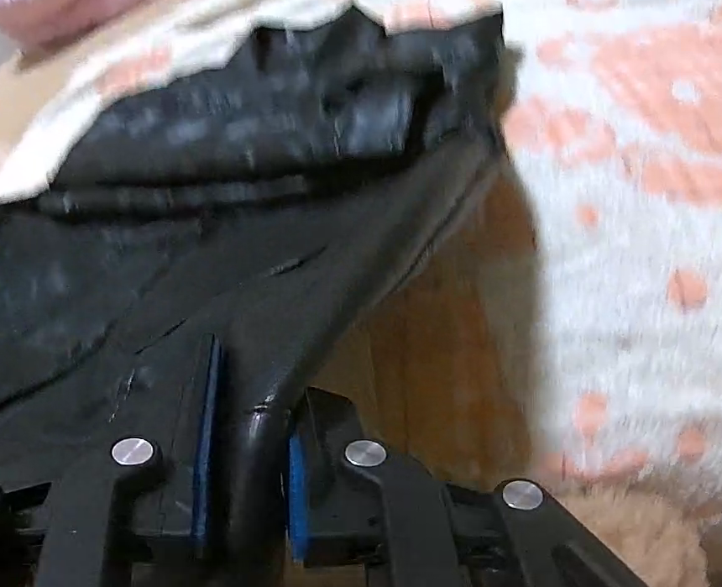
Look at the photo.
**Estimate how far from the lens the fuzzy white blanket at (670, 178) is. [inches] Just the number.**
10.9

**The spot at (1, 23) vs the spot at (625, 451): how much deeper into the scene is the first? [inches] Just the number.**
29.6

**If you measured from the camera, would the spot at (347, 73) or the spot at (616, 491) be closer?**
spot at (616, 491)

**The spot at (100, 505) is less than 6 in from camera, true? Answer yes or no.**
Yes

